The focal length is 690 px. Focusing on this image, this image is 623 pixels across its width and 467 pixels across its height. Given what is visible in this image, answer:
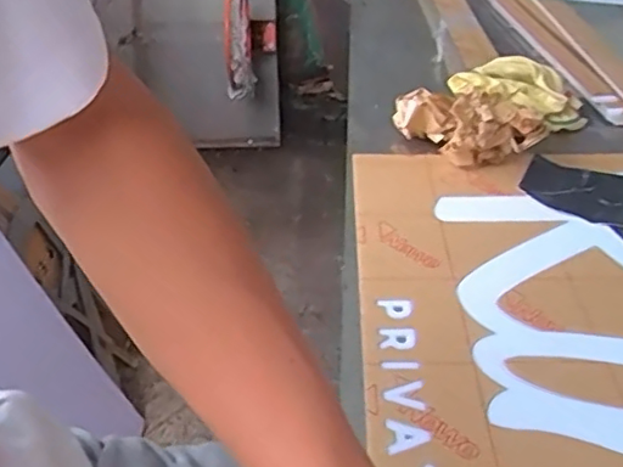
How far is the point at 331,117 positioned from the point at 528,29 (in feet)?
4.550

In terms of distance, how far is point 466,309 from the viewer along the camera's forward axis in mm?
566

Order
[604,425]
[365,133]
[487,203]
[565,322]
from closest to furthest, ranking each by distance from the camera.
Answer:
[604,425] < [565,322] < [487,203] < [365,133]

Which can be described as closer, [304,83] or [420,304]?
[420,304]

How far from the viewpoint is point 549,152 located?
0.801m

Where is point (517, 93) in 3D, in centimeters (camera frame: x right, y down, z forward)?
(24.8, -16.9, 82.3)

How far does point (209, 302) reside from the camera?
28.9 cm

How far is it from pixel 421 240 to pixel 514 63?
333 millimetres

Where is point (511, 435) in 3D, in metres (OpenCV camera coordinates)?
(0.134, 0.136, 0.458)

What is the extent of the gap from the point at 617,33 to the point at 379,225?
2.671 feet

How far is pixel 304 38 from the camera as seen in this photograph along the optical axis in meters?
2.618

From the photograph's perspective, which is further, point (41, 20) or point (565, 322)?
point (565, 322)

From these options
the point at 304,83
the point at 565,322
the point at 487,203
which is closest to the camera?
the point at 565,322

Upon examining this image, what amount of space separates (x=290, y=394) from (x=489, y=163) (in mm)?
533

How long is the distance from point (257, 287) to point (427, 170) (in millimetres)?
485

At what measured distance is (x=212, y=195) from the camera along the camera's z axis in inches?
12.18

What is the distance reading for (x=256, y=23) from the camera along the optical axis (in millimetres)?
2315

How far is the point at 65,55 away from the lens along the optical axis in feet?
0.770

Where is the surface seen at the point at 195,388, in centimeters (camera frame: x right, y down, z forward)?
(-4.9, 6.6, 29.4)

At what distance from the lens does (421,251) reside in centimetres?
63.1

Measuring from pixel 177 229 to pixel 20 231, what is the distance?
1228mm

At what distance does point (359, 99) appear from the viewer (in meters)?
0.896

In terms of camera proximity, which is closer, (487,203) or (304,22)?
(487,203)
